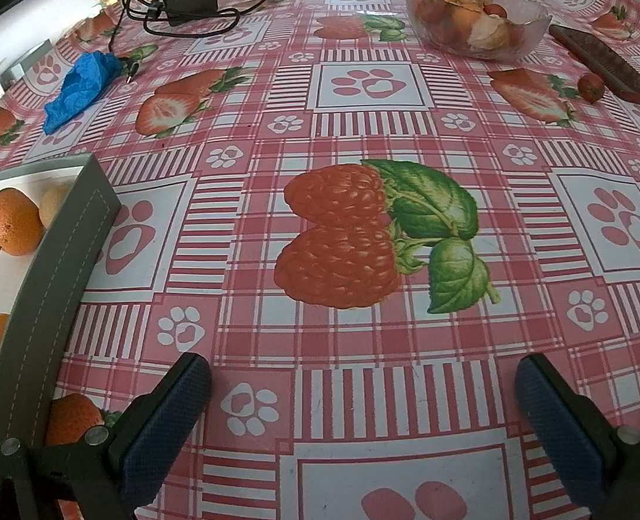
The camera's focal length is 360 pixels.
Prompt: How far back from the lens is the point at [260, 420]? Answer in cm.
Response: roughly 10.6 cm

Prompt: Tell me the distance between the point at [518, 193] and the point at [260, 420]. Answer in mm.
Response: roughly 146 mm

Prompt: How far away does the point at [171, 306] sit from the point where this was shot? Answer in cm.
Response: roughly 13.2 cm

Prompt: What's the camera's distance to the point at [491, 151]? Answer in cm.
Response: roughly 16.9 cm

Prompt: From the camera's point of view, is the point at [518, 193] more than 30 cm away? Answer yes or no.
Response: no

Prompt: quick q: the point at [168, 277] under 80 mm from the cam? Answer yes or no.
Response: no

